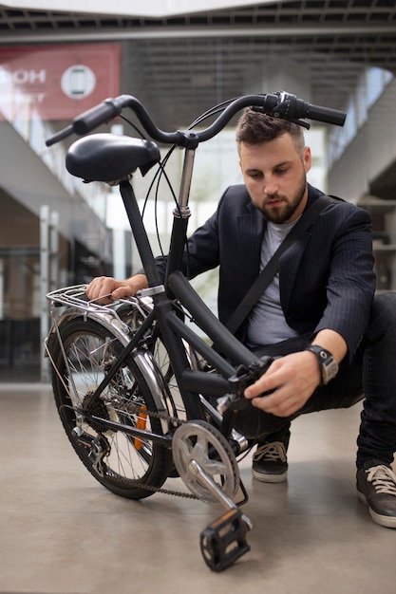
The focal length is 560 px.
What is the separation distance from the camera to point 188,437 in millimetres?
1175

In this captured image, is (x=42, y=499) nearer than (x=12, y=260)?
Yes

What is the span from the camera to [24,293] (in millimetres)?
4816

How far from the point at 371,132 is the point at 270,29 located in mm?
1045

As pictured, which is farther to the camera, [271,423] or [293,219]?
[293,219]

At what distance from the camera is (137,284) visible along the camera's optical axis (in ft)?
4.74

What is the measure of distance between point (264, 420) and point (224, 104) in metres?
0.73

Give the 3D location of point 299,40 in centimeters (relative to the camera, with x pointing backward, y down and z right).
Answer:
(-411, -187, 74)

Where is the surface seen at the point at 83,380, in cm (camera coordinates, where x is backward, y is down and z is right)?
(-152, 23, -31)

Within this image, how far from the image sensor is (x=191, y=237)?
64.4 inches

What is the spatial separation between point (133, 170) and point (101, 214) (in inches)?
119

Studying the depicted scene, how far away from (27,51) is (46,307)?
188 cm

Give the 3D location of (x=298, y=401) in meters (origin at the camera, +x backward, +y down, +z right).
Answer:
(-1.04, 0.19, 0.18)

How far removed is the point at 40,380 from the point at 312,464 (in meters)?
2.73

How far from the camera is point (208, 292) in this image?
3883mm

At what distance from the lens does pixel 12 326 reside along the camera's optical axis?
4.85 m

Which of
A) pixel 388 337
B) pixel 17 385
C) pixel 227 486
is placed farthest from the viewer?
pixel 17 385

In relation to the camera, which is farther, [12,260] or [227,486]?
[12,260]

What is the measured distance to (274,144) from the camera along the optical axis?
1.31m

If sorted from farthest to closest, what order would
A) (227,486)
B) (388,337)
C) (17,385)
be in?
(17,385), (388,337), (227,486)

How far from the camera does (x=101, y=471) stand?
4.91 ft

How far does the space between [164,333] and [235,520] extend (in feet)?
1.36

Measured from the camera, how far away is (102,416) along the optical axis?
1472 mm
